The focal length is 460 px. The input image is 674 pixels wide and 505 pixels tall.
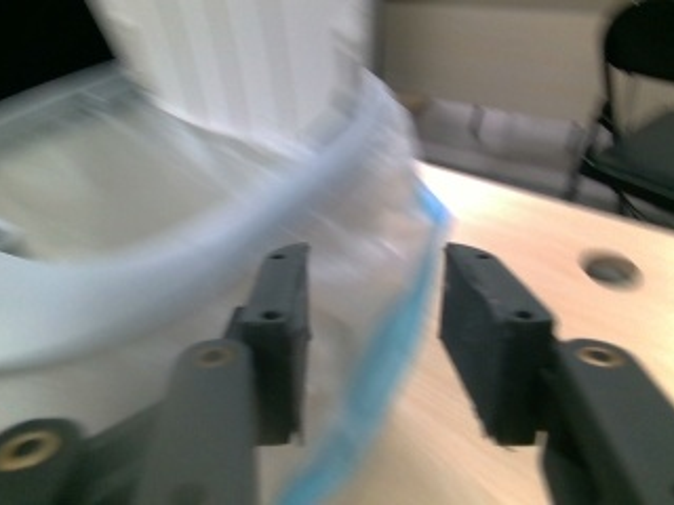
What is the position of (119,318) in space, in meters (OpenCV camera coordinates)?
(-0.062, 0.019, 0.130)

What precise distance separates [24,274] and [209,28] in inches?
5.64

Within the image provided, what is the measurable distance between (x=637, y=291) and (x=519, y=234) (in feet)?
0.400

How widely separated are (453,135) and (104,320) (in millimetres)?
2038

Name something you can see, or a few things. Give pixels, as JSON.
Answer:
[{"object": "blue-edged liner", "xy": [386, 358]}]

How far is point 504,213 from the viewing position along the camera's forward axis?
1.715 feet

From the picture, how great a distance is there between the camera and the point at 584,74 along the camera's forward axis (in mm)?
1415

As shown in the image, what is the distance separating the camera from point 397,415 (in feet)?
1.143

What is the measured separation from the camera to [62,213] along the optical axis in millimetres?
257

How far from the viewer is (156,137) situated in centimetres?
27.2

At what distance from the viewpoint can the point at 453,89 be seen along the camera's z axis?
1.794 metres

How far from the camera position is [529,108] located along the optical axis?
1.607 m

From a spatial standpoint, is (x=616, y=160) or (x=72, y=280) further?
(x=616, y=160)

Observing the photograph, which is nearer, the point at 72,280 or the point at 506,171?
the point at 72,280

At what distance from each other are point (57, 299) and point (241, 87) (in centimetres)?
14.5

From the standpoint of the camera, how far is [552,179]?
165.1 cm

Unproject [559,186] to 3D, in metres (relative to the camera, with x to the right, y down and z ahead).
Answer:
(0.784, -0.234, 1.612)

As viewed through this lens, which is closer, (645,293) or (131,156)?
(131,156)
